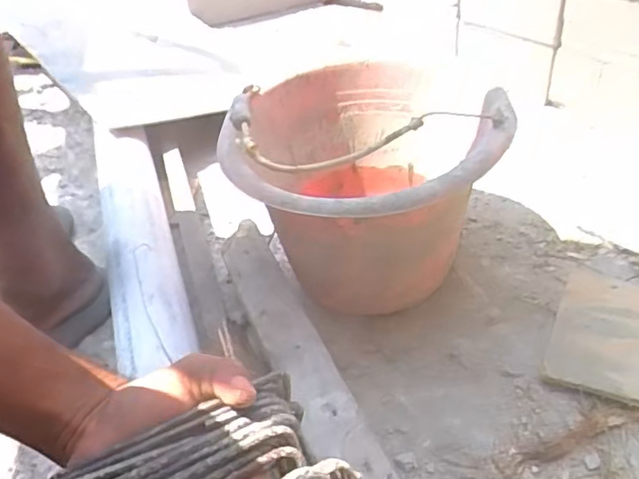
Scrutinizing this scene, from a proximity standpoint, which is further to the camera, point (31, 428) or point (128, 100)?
point (128, 100)

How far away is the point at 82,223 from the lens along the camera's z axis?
0.779 meters

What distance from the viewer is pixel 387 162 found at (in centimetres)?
72.1

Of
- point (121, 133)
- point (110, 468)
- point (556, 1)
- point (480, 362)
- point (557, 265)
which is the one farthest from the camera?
point (556, 1)

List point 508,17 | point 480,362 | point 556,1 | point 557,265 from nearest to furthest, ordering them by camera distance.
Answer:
1. point 480,362
2. point 557,265
3. point 556,1
4. point 508,17

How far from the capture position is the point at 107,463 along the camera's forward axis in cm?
31.9

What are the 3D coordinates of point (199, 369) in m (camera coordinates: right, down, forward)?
(-0.071, 0.076, 0.342)

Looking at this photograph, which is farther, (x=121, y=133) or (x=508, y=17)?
(x=508, y=17)

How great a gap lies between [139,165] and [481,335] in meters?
0.470

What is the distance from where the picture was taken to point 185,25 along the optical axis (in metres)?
1.325

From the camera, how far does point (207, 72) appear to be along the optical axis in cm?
102.0

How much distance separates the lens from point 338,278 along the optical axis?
0.573 m

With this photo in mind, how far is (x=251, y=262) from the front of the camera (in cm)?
59.8

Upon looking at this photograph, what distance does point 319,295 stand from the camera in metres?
0.604

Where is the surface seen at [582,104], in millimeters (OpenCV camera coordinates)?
(406, -208, 897)

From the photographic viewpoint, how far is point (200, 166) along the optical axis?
0.847m

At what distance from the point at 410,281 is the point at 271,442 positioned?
289 mm

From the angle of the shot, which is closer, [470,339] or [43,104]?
[470,339]

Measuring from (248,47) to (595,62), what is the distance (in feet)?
2.569

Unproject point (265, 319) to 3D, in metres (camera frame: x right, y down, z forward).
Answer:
(-0.049, 0.072, 0.529)

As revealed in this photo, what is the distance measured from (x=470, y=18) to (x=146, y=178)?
651 millimetres

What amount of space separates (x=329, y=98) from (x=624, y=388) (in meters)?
0.422

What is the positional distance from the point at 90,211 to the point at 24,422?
1.650 ft
